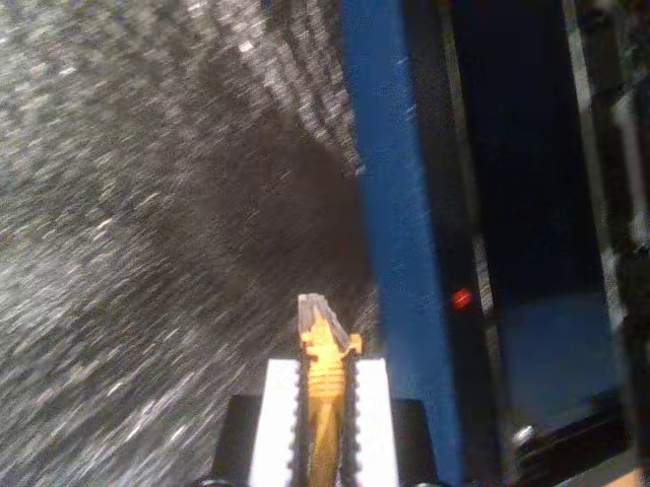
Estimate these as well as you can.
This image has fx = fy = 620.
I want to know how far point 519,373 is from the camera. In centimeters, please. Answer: around 43.3 cm
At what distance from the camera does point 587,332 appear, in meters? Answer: around 0.477 m
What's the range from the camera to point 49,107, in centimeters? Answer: around 27.0 cm
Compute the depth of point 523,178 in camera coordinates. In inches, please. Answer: around 17.3 in
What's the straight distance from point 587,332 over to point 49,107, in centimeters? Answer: around 40.0 cm
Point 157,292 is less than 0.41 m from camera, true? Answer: yes
